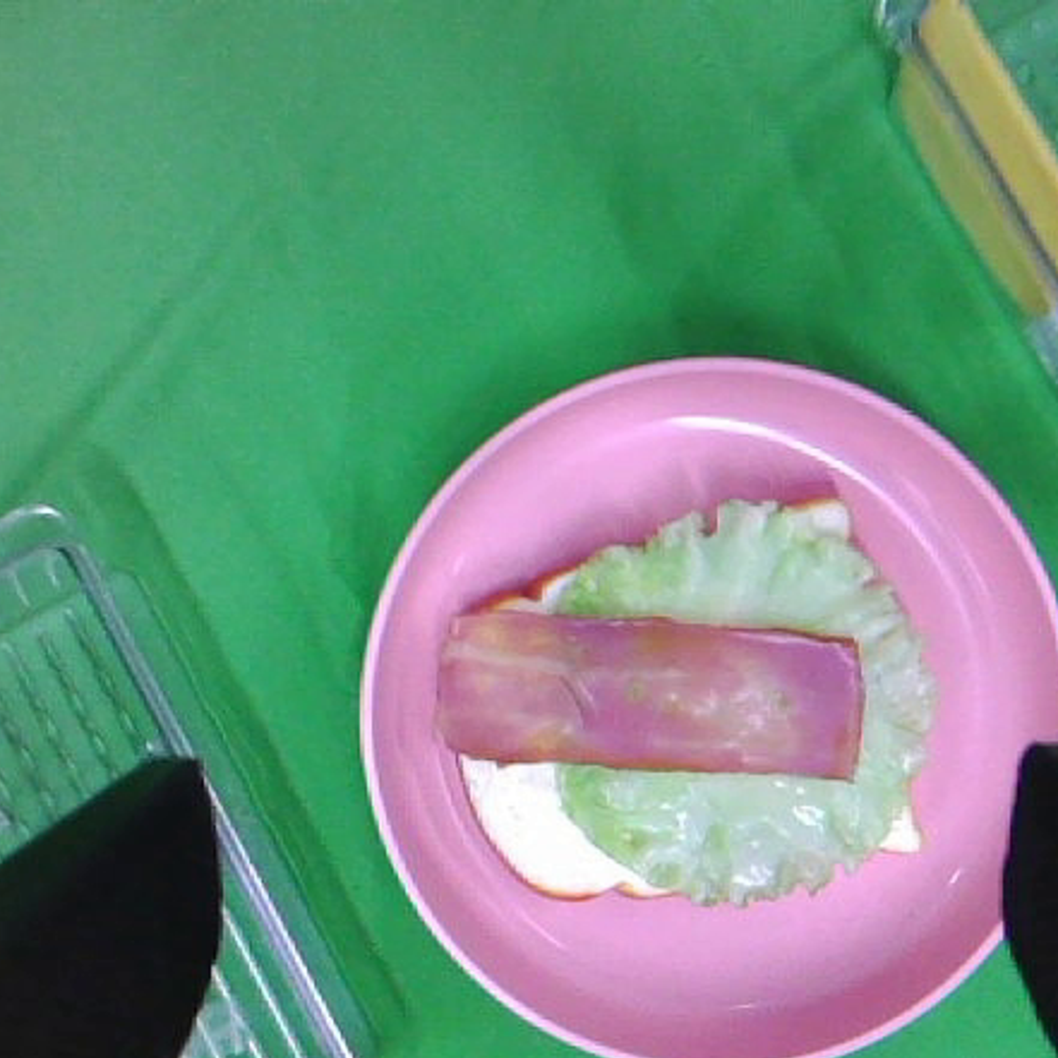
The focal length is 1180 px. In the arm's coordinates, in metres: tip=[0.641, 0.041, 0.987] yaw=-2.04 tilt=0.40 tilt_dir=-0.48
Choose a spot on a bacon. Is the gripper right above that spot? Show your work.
Bacon: pixel (651, 696)
Spot straight below the gripper: (587, 662)
Gap right in the picture ≈ 0.018 m
Gap up in the picture ≈ -0.010 m
Picture right, in the arm's axes = (cos(yaw), sin(yaw)) = (cos(-2.04), sin(-2.04)) = (-0.452, -0.892)
Picture up, in the arm's axes = (-sin(yaw), cos(yaw)) = (0.892, -0.452)
Move = gap right × picture right + gap up × picture up = 0.018 × (-0.452, -0.892) + (-0.010) × (0.892, -0.452) = (-0.017, -0.012) m
Goal = tip + move = (0.641, 0.041) + (-0.017, -0.012) = (0.624, 0.029) m
Distance to move = √((-0.017)² + (-0.012)²) = 0.021 m
Lined up (within 0.02 m)? 0.021 ≥ 0.02, so no
